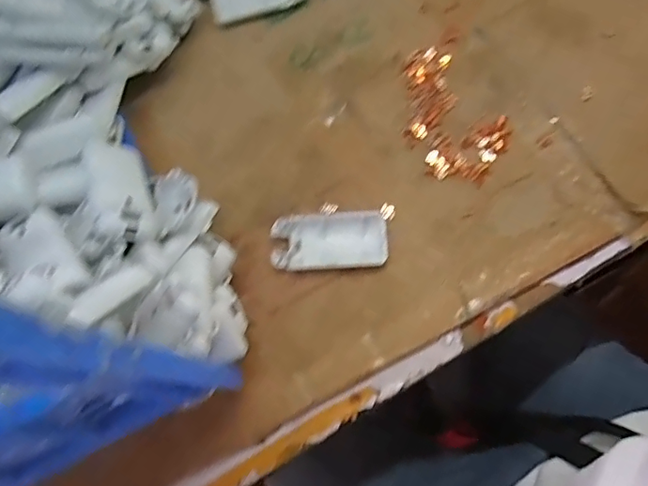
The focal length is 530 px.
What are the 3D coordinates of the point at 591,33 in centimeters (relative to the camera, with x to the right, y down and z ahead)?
(24.4, -19.1, 48.0)

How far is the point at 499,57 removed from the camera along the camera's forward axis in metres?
0.485

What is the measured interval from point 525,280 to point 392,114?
18.9 centimetres

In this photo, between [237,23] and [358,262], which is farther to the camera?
[237,23]

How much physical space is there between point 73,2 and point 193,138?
0.157m

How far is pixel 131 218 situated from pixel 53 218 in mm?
58

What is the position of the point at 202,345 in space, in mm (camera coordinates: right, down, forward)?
(-82, 69, 355)

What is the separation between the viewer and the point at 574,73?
47.5 centimetres

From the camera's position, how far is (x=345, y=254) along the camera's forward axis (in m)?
0.435

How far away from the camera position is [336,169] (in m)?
0.475

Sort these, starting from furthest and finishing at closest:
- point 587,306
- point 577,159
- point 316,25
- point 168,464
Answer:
point 587,306 → point 316,25 → point 577,159 → point 168,464

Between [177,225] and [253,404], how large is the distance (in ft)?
0.499

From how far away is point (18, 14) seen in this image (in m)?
0.442

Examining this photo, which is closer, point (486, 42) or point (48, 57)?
point (48, 57)

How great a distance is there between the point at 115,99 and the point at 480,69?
0.332m

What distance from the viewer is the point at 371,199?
0.464 metres

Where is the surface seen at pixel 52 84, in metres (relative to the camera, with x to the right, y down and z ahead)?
(-0.224, -0.130, 0.433)

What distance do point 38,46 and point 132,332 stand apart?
246 millimetres

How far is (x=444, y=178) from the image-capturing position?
1.505 feet

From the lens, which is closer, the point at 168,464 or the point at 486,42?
the point at 168,464

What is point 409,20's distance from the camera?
1.673ft

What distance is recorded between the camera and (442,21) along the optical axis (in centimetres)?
50.8

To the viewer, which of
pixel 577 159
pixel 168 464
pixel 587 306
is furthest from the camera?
pixel 587 306
